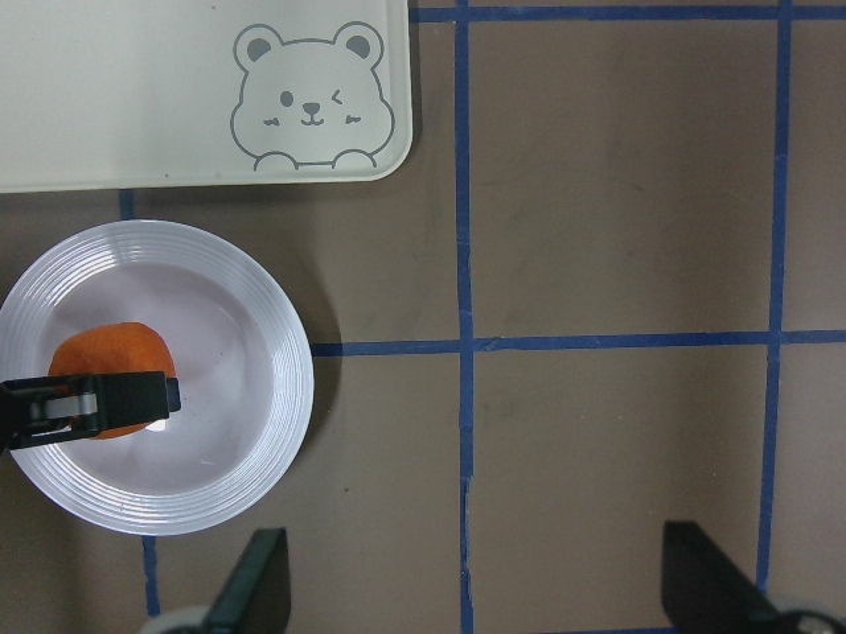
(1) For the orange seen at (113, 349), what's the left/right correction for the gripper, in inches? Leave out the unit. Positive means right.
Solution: -8.3
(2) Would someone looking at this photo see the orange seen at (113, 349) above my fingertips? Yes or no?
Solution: yes
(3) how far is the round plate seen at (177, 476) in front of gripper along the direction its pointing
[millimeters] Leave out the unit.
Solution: 279
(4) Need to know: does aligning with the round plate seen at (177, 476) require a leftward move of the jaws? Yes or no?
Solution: yes
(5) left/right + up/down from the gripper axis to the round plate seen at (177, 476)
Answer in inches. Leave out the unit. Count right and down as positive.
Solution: (-7.6, 3.3)
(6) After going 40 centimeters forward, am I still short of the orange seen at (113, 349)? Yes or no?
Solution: no
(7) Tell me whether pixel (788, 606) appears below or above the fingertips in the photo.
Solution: below
